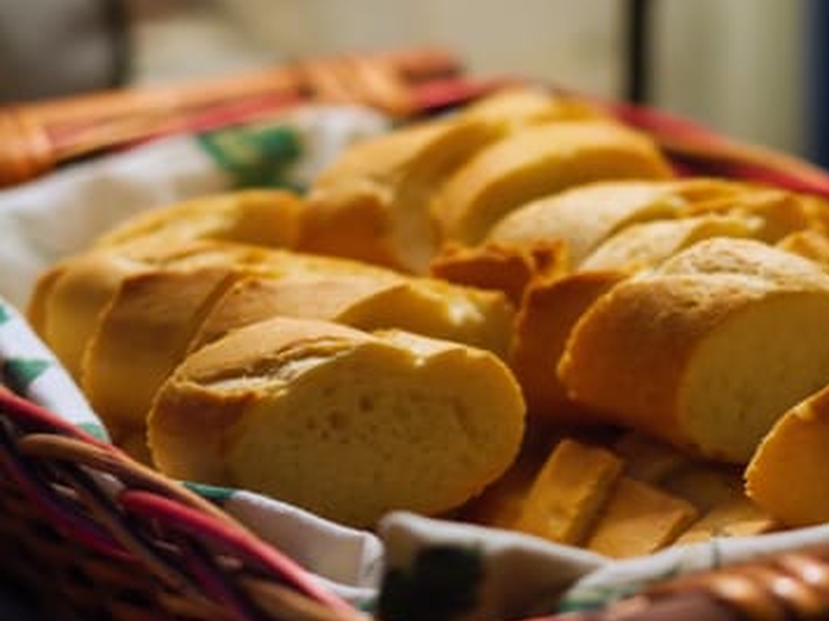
Judging from the image, how far is point (827,332) from the crusty bread end piece at (337,421)? Use mm. Digits only. 98
Can you tell how far the crusty bread end piece at (337,421) is from the camera? Use mm. Digits only. 511
Point (113,470) — depth? Use mm. Digits only. 483
How far is point (827,332) from me, looking through this camera? Use mm. Digits only. 532
what depth is point (19,610) at
Use mm. Digits only. 588
Does the gap between the lens and point (680,395) exceed 340 mm? Write 1 for yes and 0 for no. 1
